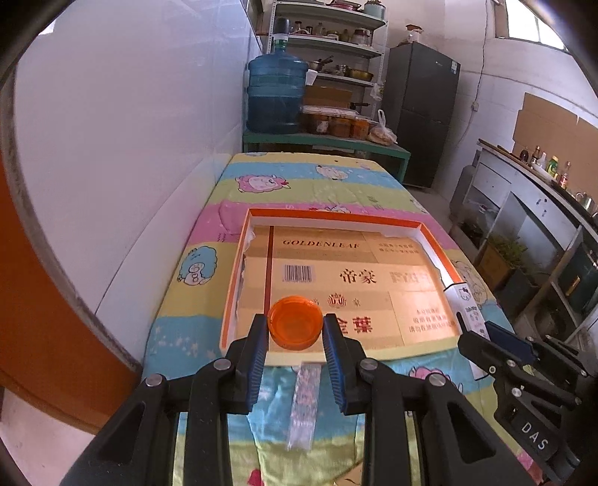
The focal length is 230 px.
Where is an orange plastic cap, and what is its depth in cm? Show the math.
Location: (295, 327)
Opposite edges: (295, 295), (295, 351)
Apparent span = 351 - 295 = 56 px
Physical span ≈ 3.0 cm
Distance from the camera = focal length · physical span / apparent span = 230 · 3.0 / 56 = 12.3 cm
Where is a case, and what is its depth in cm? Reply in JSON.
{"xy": [465, 307], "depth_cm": 13.5}
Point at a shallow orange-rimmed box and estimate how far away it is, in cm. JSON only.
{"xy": [336, 216], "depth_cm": 35.3}
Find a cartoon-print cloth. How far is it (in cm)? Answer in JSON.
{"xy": [299, 176], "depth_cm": 54.1}
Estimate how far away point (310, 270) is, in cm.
28.3
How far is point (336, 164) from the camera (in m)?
0.651
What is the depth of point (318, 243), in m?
0.333
